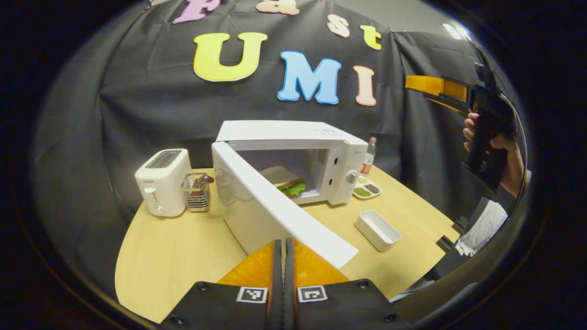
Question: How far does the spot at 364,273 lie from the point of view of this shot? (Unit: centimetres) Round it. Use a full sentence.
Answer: Measured from the camera, the spot at 364,273 is 32cm away.

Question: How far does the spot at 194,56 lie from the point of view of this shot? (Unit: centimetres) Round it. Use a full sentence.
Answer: The spot at 194,56 appears at a camera distance of 50cm.

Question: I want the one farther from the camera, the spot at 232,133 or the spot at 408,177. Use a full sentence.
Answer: In this photo, of the spot at 232,133 and the spot at 408,177, the more distant one is the spot at 408,177.

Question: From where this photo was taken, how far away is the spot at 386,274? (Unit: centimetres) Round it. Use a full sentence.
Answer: The spot at 386,274 is at a depth of 31cm.

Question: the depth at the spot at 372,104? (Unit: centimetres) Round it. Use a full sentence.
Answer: The spot at 372,104 appears at a camera distance of 96cm.

